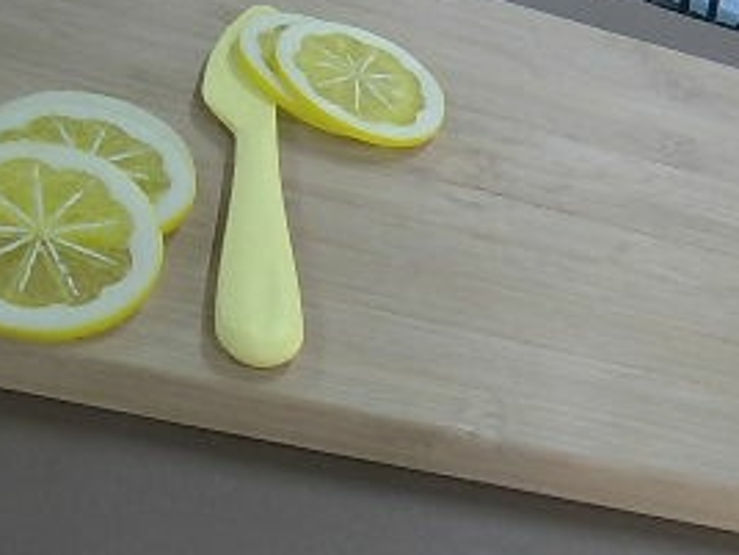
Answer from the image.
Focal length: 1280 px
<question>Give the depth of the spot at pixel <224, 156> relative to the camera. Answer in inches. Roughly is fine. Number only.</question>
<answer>15</answer>
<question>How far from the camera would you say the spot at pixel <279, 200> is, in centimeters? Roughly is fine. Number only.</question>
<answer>37</answer>
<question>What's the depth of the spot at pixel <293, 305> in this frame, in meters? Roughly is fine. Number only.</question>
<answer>0.34</answer>
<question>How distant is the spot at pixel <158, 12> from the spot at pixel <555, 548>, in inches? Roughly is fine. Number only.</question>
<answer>9</answer>
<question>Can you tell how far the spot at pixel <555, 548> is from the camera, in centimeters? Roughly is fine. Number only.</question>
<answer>33</answer>
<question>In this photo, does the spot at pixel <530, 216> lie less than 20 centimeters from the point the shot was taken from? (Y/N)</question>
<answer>N</answer>
